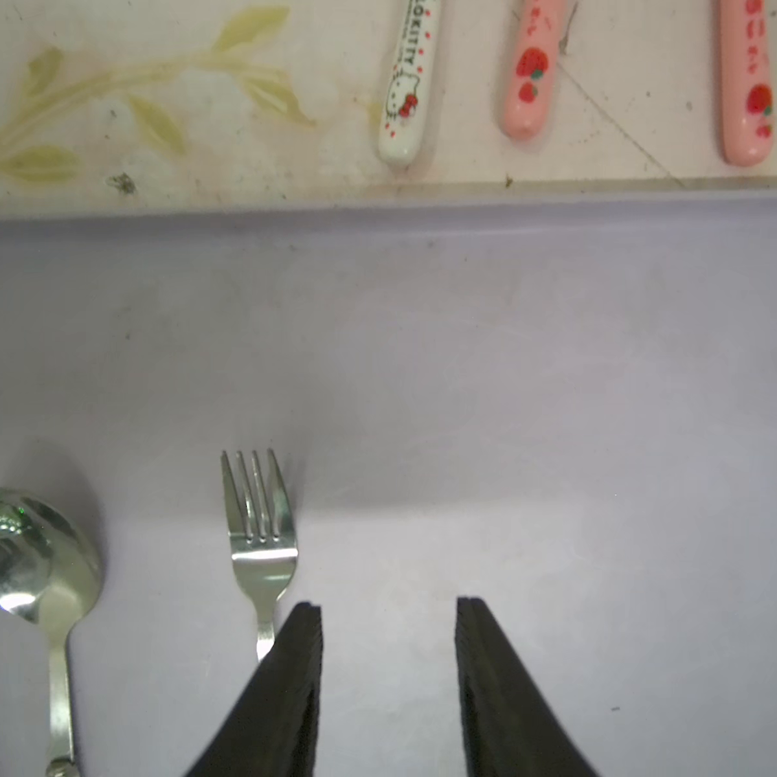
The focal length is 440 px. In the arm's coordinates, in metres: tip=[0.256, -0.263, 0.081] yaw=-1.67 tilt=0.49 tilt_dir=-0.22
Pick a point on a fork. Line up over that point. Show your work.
Fork: pixel (261, 529)
Where the gripper would land: (380, 529)
Error right in the image: about -0.042 m
Error up in the image: about 0.001 m
Image right, in the arm's axes = (cos(yaw), sin(yaw)) = (cos(-1.67), sin(-1.67)) = (-0.099, -0.995)
Image up, in the arm's axes = (-sin(yaw), cos(yaw)) = (0.995, -0.099)
Move = error right * image right + error up * image up = -0.042 * (-0.099, -0.995) + 0.001 * (0.995, -0.099) = (0.005, 0.042) m
Target = tip + move = (0.256, -0.263) + (0.005, 0.042) = (0.261, -0.221) m
Length of the move = sqrt(0.005^2 + 0.042^2) = 0.042 m
Lined up already (within 0.02 m)? 0.042 >= 0.02, so no
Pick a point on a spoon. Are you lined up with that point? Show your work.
Spoon: pixel (36, 559)
Where the gripper would land: (380, 529)
Error right in the image: about -0.112 m
Error up in the image: about -0.003 m
Image right, in the arm's axes = (cos(yaw), sin(yaw)) = (cos(-1.67), sin(-1.67)) = (-0.099, -0.995)
Image up, in the arm's axes = (-sin(yaw), cos(yaw)) = (0.995, -0.099)
Move = error right * image right + error up * image up = -0.112 * (-0.099, -0.995) + (-0.003) * (0.995, -0.099) = (0.008, 0.112) m
Target = tip + move = (0.256, -0.263) + (0.008, 0.112) = (0.264, -0.151) m
Length of the move = sqrt(0.008^2 + 0.112^2) = 0.112 m
Lined up (within 0.02 m)? 0.112 >= 0.02, so no
